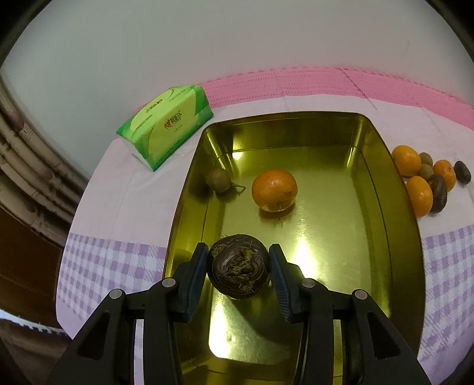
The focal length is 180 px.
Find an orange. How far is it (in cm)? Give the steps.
Pixel: (274, 189)
Edges: (251, 190), (297, 190)
Size in pixels = 297 - 251 = 46 px
Actual size ≈ 3.7 cm
Distance = focal length × actual size / size in pixels = 180 × 3.7 / 46 = 14.5 cm
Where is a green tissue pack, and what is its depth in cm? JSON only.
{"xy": [162, 126], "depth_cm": 21.6}
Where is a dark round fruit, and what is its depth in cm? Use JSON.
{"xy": [237, 259], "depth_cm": 9.7}
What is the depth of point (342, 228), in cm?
13.9
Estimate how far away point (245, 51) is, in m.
0.305
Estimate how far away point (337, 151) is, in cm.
17.9
